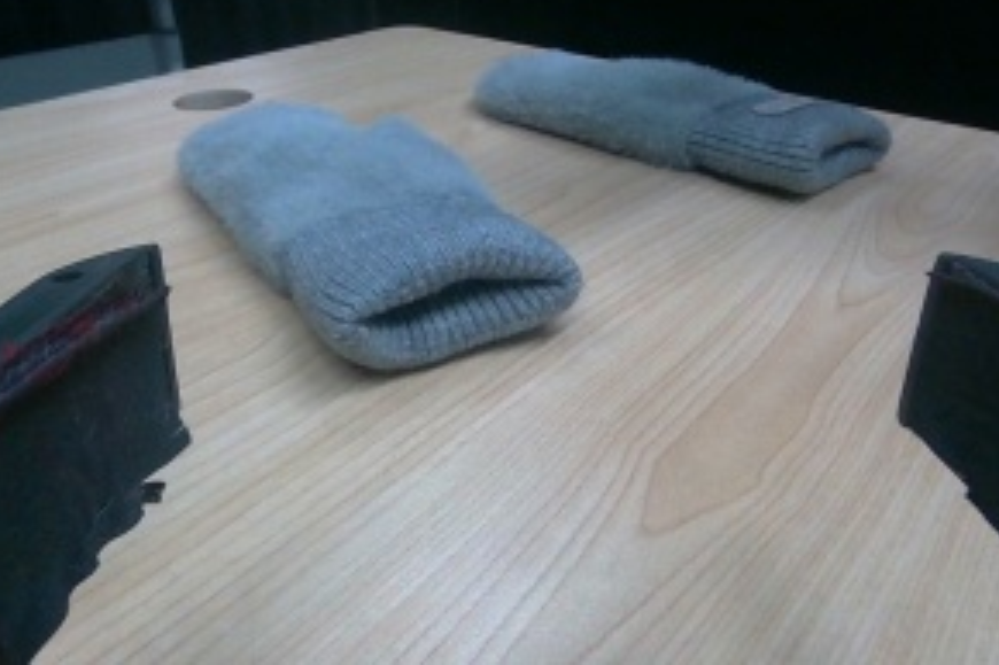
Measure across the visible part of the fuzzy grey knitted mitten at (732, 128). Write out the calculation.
True size ≈ 20.6 cm
Opposite edges: (492, 68), (873, 164)
Size in pixels = √((873 - 492)² + (164 - 68)²) = 393 px
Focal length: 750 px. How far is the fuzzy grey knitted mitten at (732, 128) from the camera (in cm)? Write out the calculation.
Distance from the camera = focal length × true size / size in pixels = 750 × 20.6 / 393 = 39.3 cm
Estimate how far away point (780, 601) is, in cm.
15.1
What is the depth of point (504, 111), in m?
0.427
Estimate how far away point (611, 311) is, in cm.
25.1
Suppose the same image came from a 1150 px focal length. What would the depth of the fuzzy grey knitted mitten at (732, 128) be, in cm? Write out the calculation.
Distance from the camera = focal length × true size / size in pixels = 1150 × 20.6 / 393 = 60.3 cm
